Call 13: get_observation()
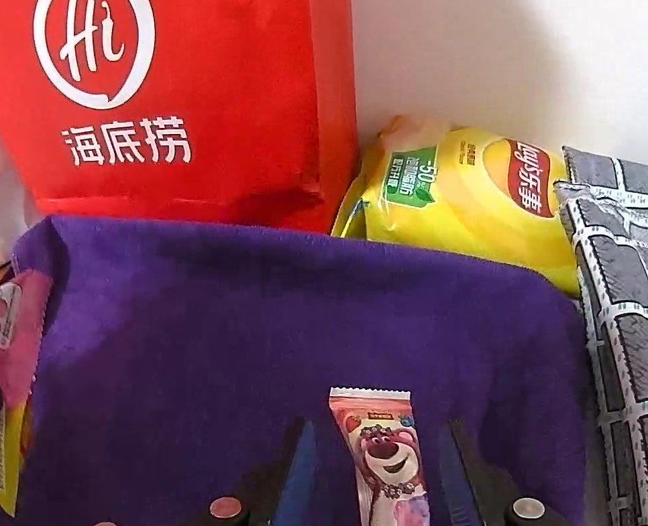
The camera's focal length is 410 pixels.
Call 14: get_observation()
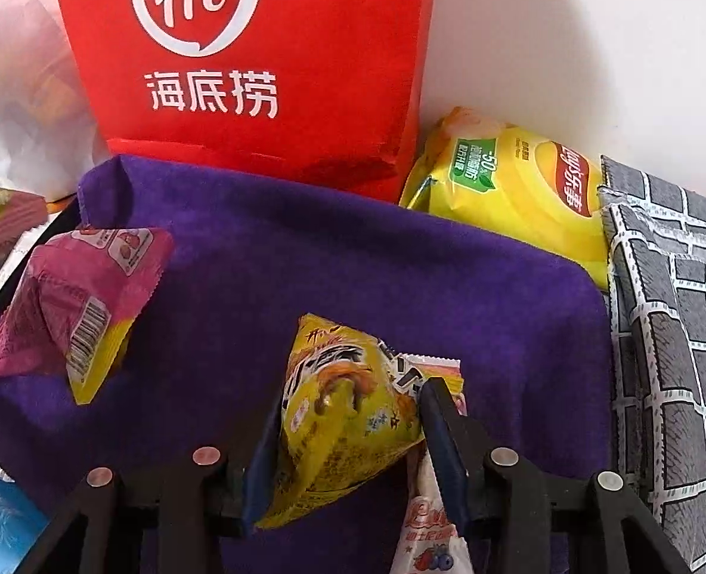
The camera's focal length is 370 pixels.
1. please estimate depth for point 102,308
139 mm
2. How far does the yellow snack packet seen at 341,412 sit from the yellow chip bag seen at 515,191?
174 mm
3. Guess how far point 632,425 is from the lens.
140 mm
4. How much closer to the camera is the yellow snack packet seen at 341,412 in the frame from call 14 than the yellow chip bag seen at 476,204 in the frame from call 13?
129 mm
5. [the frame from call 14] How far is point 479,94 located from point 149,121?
234 mm
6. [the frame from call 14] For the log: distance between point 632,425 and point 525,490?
137 mm
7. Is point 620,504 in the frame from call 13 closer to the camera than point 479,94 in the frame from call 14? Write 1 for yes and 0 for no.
1
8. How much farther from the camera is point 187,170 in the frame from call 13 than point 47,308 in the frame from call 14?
84 mm
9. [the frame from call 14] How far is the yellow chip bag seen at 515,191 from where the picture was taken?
198 mm
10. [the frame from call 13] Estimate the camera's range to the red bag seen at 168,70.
164 mm
